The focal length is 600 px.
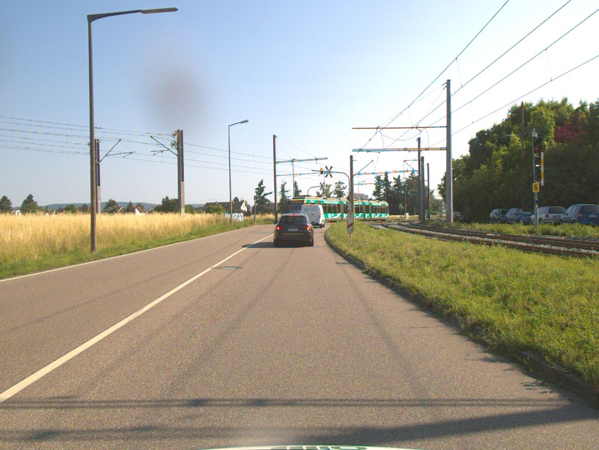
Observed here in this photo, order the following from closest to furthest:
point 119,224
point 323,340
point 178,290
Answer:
point 323,340, point 178,290, point 119,224

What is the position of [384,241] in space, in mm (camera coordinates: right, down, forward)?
(2914, 530, 20807)

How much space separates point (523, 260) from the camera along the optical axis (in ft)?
34.1

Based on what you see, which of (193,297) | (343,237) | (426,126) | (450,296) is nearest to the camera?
(450,296)

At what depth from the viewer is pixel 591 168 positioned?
158ft

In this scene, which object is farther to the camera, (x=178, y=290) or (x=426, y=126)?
(x=426, y=126)

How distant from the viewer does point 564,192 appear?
48111mm

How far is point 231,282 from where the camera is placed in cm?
1330

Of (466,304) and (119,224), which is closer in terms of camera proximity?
(466,304)

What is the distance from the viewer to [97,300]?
10.6m

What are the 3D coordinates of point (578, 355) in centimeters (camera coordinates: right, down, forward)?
(266, 118, 584)

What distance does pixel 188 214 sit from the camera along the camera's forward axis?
42.7 meters

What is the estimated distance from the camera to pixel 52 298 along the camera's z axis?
1078 cm

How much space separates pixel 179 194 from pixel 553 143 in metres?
32.1

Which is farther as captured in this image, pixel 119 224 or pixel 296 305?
pixel 119 224

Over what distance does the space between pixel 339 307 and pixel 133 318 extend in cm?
328

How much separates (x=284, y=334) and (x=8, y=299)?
587 centimetres

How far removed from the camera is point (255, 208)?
71.6m

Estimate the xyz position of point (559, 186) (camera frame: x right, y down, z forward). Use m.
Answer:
(20.47, -2.93, 48.11)

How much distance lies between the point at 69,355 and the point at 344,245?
17592 millimetres

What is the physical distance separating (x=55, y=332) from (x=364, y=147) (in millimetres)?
42048

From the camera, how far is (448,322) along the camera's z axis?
872 centimetres

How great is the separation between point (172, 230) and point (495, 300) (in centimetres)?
2993
